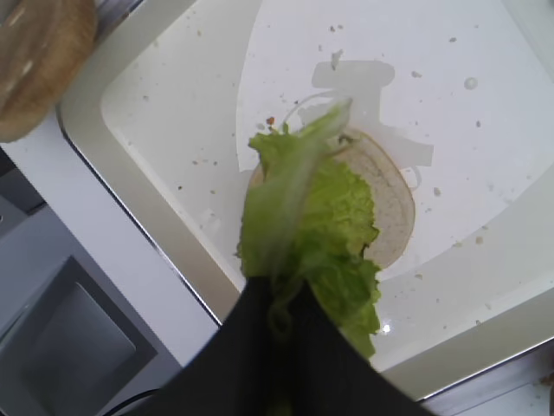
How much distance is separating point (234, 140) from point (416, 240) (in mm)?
116

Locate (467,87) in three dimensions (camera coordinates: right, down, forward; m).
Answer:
(0.093, -0.053, 0.210)

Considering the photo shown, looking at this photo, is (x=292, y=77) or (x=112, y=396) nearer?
(x=292, y=77)

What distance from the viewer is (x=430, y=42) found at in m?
0.207

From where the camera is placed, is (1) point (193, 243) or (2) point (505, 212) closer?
(2) point (505, 212)

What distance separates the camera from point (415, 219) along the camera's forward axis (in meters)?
0.220

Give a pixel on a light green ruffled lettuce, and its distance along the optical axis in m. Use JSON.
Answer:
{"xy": [312, 225], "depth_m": 0.119}

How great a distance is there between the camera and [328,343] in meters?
0.083

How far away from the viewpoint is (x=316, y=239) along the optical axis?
4.58 inches

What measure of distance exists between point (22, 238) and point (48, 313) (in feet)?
0.367

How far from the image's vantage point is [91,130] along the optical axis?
239mm

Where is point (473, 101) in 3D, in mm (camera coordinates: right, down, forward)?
(96, -46, 211)

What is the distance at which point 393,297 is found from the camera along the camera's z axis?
0.247m

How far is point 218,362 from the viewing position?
7.6 centimetres

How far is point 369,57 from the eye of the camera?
0.700ft

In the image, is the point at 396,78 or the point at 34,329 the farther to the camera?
the point at 34,329

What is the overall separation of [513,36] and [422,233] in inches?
4.16

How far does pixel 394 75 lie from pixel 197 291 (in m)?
0.158
